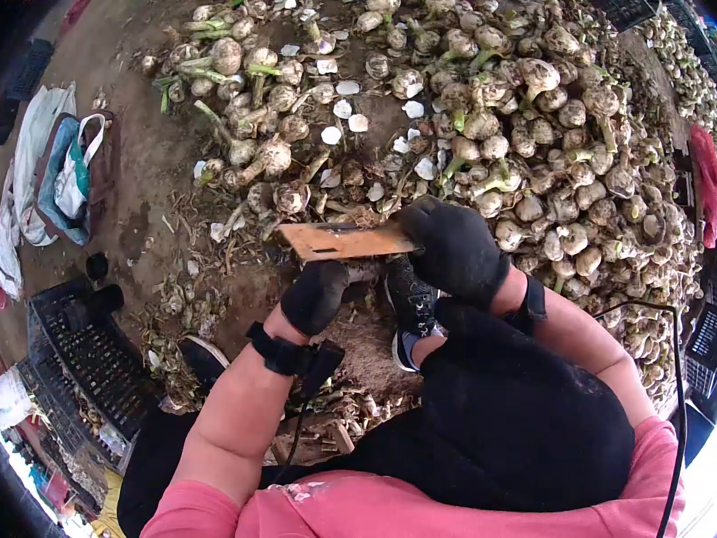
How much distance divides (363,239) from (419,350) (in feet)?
0.821

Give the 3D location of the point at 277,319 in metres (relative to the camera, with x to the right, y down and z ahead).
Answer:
(-0.084, 0.052, 0.273)

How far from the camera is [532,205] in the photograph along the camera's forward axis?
0.395 meters

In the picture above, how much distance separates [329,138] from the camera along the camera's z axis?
1.409ft

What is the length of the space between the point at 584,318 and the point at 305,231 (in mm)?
297

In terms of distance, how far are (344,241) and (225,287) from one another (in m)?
0.382

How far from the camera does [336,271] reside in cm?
26.3

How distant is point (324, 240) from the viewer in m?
0.219

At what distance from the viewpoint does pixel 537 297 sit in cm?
23.2

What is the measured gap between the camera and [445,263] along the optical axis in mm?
252

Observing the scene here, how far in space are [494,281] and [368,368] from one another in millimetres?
366

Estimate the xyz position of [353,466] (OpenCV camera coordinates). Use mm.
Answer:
(-12, 294, 337)

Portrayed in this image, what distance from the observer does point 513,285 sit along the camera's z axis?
0.797ft

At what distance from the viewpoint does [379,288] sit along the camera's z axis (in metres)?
0.503

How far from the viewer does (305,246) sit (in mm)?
207

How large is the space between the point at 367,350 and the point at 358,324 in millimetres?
59

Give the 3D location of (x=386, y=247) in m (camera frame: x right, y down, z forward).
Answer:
(0.024, -0.019, 0.239)
